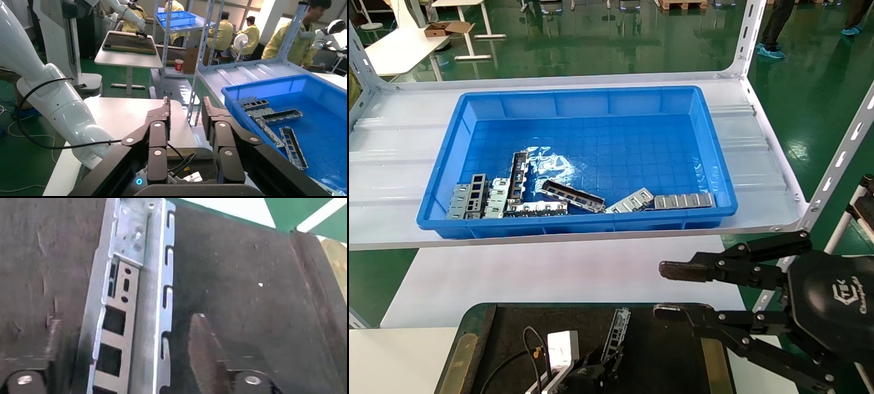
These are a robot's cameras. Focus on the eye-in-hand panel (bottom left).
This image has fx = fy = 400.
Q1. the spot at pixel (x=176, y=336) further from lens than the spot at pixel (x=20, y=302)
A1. yep

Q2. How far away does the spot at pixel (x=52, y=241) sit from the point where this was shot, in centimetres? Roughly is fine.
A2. 18 cm

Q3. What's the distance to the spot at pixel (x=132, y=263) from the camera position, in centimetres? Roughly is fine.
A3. 19 cm

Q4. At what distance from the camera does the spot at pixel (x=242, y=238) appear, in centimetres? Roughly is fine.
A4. 28 cm

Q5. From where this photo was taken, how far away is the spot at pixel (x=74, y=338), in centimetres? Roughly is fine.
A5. 16 cm

